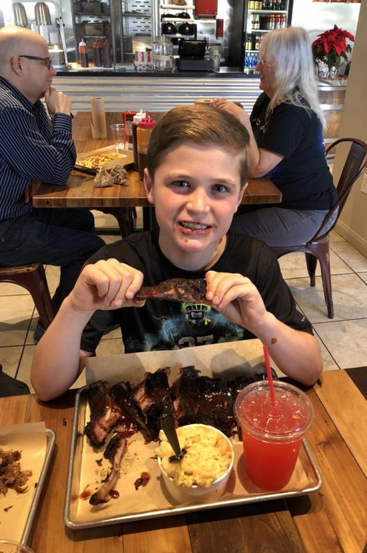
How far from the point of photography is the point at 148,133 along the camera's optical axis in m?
2.05

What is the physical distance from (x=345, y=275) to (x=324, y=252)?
0.84 meters

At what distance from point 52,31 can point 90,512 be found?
649 centimetres

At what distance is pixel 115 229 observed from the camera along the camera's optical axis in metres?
3.77

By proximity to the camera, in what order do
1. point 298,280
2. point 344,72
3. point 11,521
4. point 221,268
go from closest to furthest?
point 11,521, point 221,268, point 298,280, point 344,72

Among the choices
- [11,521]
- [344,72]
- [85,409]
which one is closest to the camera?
[11,521]

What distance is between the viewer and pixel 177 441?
0.82m

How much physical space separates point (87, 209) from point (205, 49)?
3962 mm

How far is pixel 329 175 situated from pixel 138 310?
69.0 inches

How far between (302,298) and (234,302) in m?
2.05

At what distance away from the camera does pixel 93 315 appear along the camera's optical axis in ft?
3.98

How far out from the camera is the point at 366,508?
781 millimetres

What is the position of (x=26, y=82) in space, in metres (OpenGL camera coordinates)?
(-0.80, 0.99, -2.16)

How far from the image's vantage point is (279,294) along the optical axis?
125cm

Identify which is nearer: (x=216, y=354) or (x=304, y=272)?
(x=216, y=354)

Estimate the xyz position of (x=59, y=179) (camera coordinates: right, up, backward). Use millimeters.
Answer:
(-609, 475, -2068)

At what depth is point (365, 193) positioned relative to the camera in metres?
3.46

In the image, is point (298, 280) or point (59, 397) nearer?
point (59, 397)

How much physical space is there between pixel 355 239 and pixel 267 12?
470 cm

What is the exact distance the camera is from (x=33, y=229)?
7.13 ft

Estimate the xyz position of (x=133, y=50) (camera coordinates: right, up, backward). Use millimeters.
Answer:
(-767, 3485, -6520)

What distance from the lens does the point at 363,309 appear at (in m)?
2.86

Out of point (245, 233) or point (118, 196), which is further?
point (245, 233)
